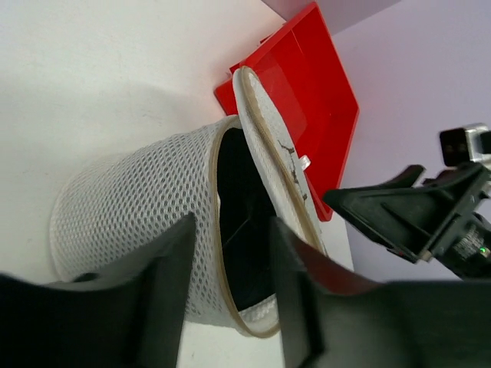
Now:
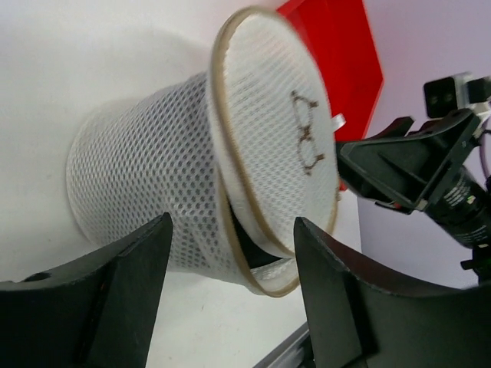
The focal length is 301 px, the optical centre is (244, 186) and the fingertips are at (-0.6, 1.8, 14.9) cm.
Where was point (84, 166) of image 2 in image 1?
[68, 226]
